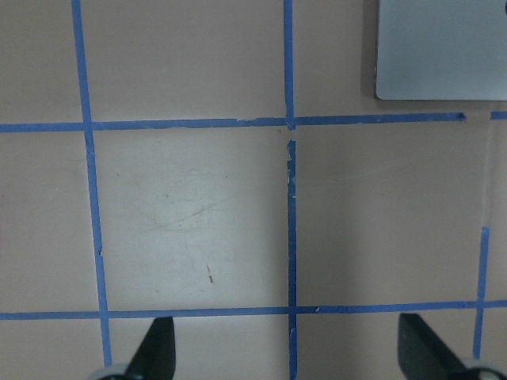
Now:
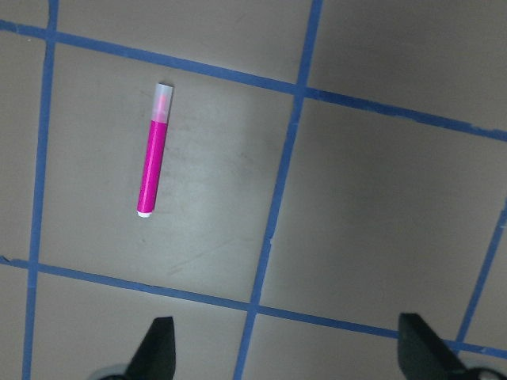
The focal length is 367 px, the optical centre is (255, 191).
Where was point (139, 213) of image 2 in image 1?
out of view
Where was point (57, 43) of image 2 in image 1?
out of view
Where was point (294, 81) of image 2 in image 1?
[81, 120]
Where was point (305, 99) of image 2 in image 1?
[93, 132]
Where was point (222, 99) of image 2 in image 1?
[29, 148]
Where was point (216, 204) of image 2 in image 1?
[50, 233]
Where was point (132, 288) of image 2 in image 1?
[4, 319]
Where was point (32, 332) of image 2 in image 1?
out of view
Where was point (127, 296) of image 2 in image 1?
[2, 327]
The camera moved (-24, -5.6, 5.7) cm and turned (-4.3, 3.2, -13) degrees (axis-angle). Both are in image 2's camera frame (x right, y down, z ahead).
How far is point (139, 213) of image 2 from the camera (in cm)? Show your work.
In image 1: out of view, so can't triangulate
Estimated depth: about 37.5 cm
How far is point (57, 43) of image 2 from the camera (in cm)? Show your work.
In image 1: out of view, so can't triangulate
Estimated depth: about 34.6 cm
